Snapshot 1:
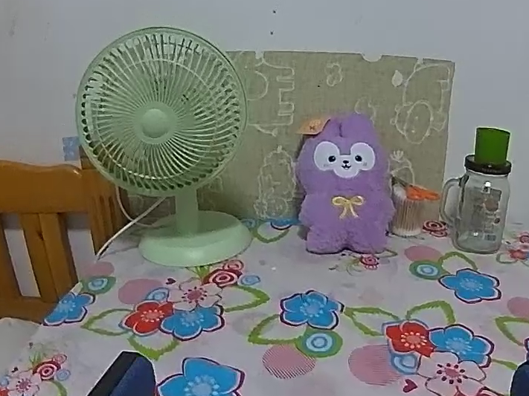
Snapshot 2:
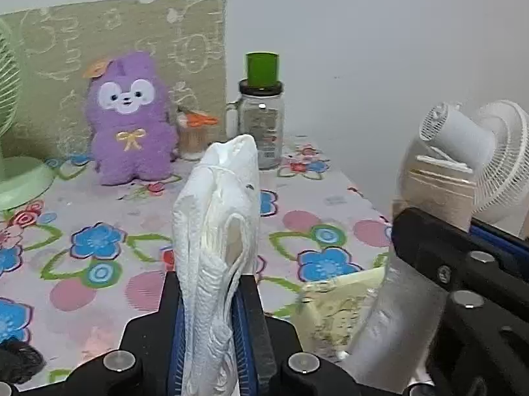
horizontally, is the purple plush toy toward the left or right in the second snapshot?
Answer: Left
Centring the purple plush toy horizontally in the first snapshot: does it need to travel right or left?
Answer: Left
